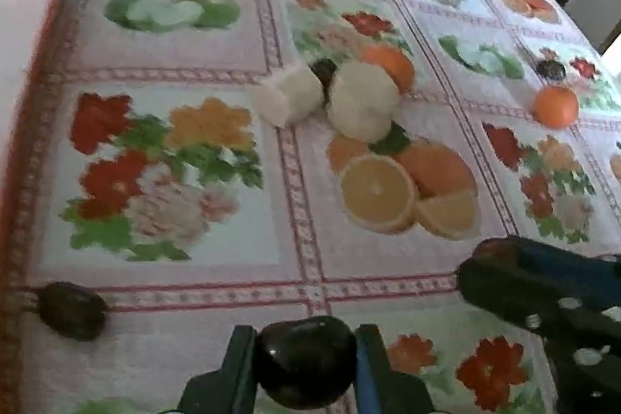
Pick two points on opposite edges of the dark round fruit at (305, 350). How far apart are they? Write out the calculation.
True size ≈ 2.5 cm
Edges: (305, 318), (305, 410)
Apparent size = 410 - 318 = 92 px
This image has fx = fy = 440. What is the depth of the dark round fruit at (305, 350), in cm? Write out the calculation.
Distance from the camera = focal length · true size / apparent size = 440 · 2.5 / 92 = 12.0 cm
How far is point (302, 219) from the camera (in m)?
0.20
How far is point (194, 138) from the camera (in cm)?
20.2
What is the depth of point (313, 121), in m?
0.23
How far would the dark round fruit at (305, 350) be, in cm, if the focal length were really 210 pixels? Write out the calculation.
Distance from the camera = focal length · true size / apparent size = 210 · 2.5 / 92 = 5.7 cm
